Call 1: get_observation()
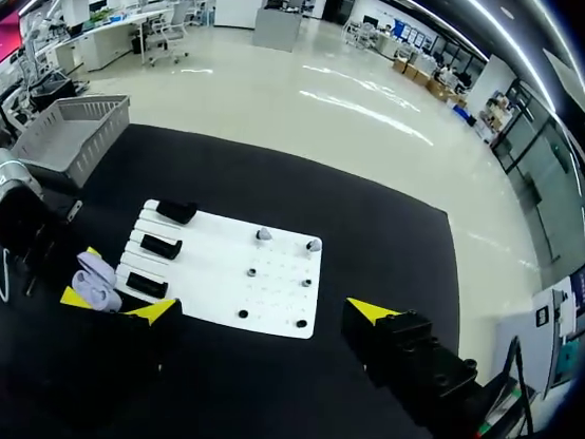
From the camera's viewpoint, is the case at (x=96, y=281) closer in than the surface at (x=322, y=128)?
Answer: yes
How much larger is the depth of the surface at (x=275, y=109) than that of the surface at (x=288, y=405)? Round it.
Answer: around 1.62 m
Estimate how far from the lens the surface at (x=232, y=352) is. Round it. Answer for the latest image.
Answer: around 0.25 m
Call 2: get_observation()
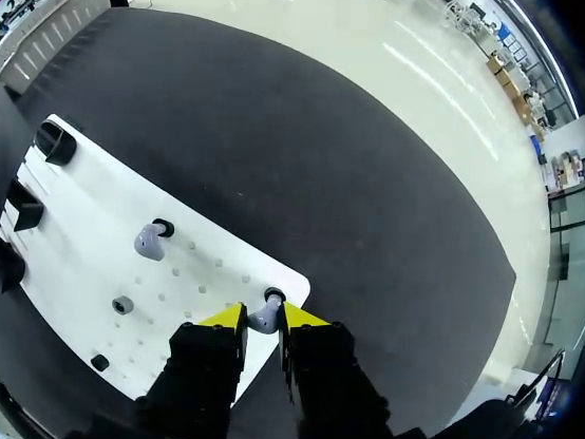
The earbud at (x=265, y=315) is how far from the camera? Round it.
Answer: around 0.10 m
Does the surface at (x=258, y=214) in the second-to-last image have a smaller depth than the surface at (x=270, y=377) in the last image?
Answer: no
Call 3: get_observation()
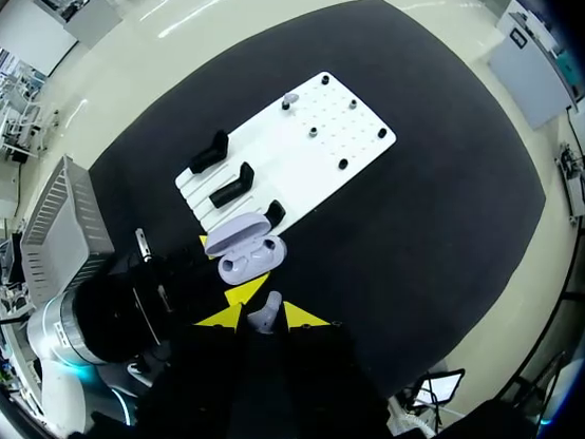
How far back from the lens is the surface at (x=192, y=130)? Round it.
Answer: around 0.31 m
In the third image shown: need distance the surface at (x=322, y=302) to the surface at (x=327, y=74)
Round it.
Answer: around 0.34 m
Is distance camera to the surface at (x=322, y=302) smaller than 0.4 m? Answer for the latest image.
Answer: yes
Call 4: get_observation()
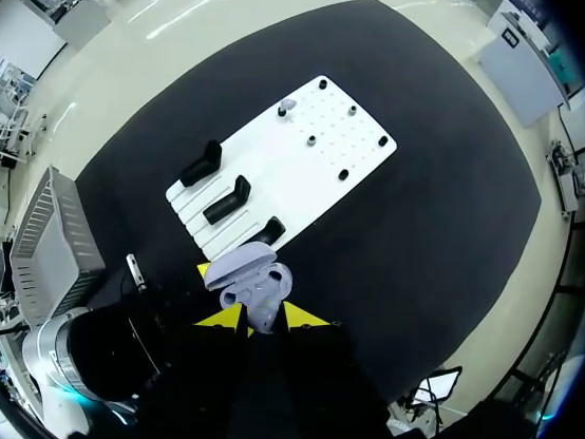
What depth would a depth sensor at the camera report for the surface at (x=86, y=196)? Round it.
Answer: around 0.28 m
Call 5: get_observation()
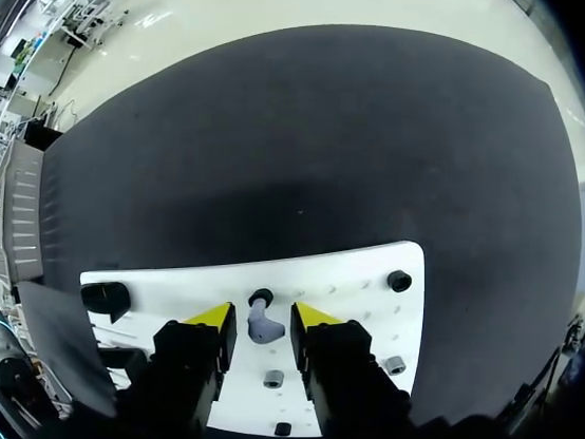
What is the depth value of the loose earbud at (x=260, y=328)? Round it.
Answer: around 0.09 m
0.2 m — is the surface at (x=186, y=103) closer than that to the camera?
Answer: yes
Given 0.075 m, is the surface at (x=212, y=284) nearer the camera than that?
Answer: no
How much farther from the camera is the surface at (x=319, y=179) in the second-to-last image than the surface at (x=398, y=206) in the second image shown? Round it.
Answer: 0.10 m
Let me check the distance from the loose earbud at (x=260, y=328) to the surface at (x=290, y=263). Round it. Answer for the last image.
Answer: around 0.04 m
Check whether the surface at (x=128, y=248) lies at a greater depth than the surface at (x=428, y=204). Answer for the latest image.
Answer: yes
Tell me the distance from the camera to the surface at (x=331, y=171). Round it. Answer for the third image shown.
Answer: around 0.29 m
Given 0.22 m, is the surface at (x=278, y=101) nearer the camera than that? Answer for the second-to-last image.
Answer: no
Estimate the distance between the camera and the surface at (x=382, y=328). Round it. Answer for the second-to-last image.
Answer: around 0.26 m
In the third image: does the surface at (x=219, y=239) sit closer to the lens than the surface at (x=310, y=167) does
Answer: yes
